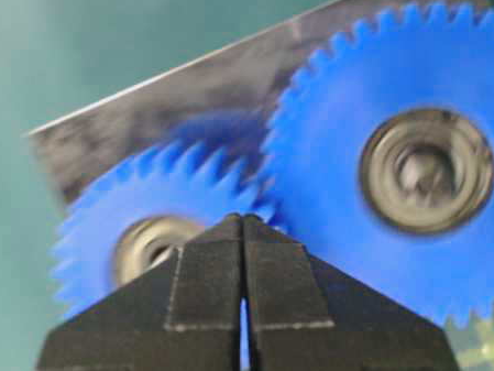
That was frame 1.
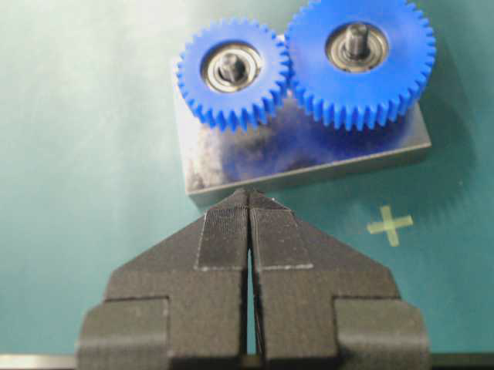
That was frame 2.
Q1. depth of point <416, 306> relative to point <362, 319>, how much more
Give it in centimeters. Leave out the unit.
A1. 20.4

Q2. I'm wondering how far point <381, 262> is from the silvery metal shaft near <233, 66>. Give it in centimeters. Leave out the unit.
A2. 14.1

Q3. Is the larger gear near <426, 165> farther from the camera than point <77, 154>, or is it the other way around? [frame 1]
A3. point <77, 154>

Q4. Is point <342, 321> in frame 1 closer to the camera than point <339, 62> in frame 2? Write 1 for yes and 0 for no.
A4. 1

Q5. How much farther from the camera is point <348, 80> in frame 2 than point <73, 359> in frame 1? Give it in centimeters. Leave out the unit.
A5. 18.3

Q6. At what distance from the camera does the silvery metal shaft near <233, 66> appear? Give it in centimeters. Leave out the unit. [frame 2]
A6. 26.5

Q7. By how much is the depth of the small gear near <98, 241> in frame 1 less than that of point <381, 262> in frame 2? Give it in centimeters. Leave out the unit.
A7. 11.1

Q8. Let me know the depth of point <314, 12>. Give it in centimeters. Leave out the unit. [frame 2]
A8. 28.3

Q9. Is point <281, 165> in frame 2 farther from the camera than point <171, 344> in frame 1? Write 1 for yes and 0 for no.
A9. 1

